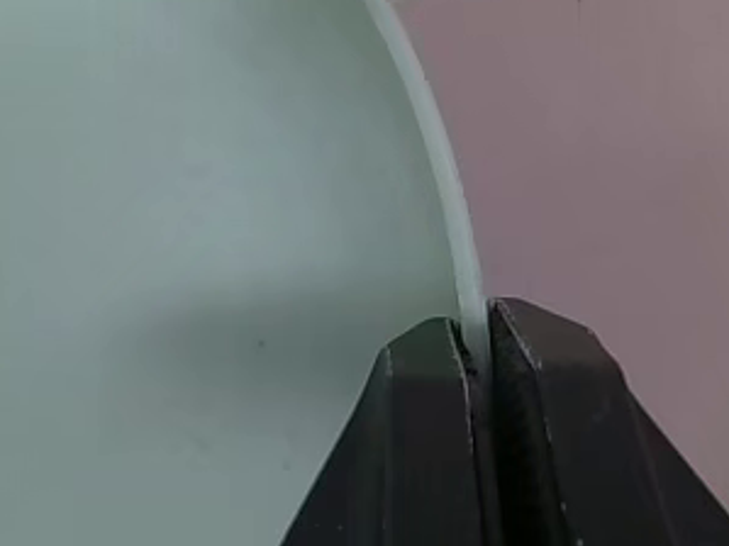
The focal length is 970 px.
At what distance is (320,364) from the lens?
0.12 meters

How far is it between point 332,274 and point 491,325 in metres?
0.03

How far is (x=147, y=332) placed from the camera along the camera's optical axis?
0.13 metres

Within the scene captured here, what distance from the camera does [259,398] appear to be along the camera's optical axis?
119 millimetres

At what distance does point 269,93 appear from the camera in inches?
4.90

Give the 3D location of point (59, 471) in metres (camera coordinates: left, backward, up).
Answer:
(0.041, -0.129, -0.027)

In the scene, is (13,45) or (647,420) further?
(13,45)

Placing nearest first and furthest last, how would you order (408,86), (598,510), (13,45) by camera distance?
(598,510) < (408,86) < (13,45)

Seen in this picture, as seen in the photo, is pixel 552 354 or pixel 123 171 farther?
pixel 123 171

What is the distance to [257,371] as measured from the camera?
12.0cm

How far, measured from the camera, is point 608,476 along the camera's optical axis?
0.07 meters

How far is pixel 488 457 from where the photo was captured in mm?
79

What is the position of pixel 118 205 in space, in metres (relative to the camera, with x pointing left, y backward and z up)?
(0.034, -0.134, 0.009)

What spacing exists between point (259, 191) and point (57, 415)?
1.64 inches

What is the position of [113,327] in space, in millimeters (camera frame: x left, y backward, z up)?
(34, -130, -7)

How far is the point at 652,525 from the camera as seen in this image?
66 millimetres

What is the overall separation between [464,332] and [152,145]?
61 mm

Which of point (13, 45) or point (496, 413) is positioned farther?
point (13, 45)

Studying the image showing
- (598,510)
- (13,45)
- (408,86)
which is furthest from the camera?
(13,45)

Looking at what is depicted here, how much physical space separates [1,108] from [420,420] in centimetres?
10.2

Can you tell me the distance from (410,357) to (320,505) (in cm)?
1.8

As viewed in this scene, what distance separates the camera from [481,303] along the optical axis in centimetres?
9.2
